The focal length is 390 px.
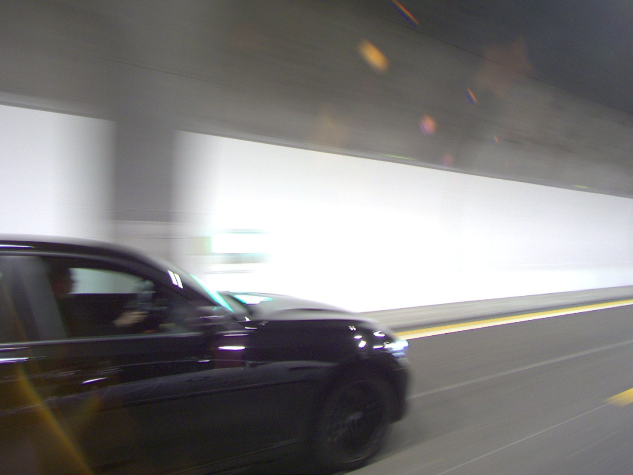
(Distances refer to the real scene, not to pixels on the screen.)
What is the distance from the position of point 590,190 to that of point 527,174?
12.0ft

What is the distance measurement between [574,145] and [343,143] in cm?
771

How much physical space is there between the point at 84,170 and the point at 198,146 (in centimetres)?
167

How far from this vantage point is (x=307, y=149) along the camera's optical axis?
712 cm

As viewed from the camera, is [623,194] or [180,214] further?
[623,194]

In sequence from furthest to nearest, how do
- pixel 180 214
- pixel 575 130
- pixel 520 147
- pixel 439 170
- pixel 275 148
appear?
pixel 575 130, pixel 520 147, pixel 439 170, pixel 275 148, pixel 180 214

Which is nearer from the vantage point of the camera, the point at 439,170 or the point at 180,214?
the point at 180,214

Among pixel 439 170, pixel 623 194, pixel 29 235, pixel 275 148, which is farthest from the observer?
pixel 623 194

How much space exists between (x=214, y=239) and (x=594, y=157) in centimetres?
1179

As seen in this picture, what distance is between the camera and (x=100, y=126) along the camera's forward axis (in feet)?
17.5

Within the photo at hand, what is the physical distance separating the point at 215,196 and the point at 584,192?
39.3ft

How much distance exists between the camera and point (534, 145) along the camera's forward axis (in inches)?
411

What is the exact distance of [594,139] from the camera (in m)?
11.5

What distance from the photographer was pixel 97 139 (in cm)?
536

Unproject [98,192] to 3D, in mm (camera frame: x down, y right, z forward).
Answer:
(-625, -3161, 5502)

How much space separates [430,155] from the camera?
874 centimetres

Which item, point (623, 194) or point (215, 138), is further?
point (623, 194)

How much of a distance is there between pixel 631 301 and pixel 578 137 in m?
4.37

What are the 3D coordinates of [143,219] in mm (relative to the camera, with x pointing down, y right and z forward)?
(-263, -2669, 5861)

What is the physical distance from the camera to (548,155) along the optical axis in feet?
36.0

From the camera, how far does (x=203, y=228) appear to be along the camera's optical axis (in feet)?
20.8

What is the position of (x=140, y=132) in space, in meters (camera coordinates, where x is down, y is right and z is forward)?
(-1.47, -2.59, 5.60)

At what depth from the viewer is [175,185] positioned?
6.08 metres
